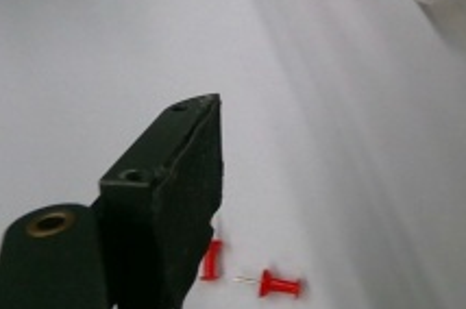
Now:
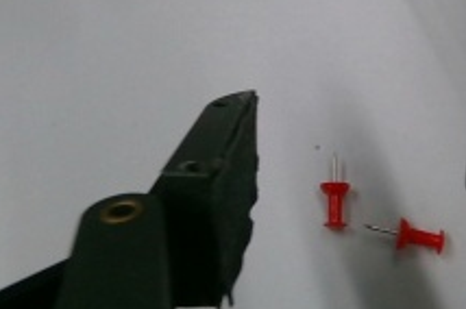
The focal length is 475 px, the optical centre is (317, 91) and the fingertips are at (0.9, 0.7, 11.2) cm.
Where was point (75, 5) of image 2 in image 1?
out of view
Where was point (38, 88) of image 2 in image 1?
out of view
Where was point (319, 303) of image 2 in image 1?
out of view
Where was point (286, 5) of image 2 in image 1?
[177, 73]
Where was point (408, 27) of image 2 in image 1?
[282, 91]
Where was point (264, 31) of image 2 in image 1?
[156, 99]
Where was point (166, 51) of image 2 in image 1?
[67, 120]
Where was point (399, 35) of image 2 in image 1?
[274, 99]
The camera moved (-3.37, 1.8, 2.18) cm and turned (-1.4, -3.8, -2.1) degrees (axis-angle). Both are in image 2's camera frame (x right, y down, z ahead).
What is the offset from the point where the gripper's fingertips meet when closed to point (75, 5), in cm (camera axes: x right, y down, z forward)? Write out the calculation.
In image 1: out of view, so can't triangulate
Depth ≈ 19.4 cm
Right of the camera = (x − centre x) × depth ÷ focal length = (75 − 317) × 19.4 ÷ 475 = -9.9 cm
Down from the camera = (y − centre y) × depth ÷ focal length = (5 − 91) × 19.4 ÷ 475 = -3.5 cm
Offset = (right, down, depth) − fingertips = (-9.9, -3.5, 19.4) − (0.9, 0.7, 11.2) = (-10.8, -4.2, 8.2) cm
Between the fingers? no
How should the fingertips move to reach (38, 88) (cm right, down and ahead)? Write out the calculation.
In image 1: out of view, so can't triangulate
Depth ≈ 18.0 cm
Right of the camera = (x − centre x) × depth ÷ focal length = (38 − 317) × 18.0 ÷ 475 = -10.6 cm
Down from the camera = (y − centre y) × depth ÷ focal length = (88 − 91) × 18.0 ÷ 475 = -0.1 cm
Offset = (right, down, depth) − fingertips = (-10.6, -0.1, 18.0) − (0.9, 0.7, 11.2) = (-11.5, -0.8, 6.8) cm
Between the fingers? no
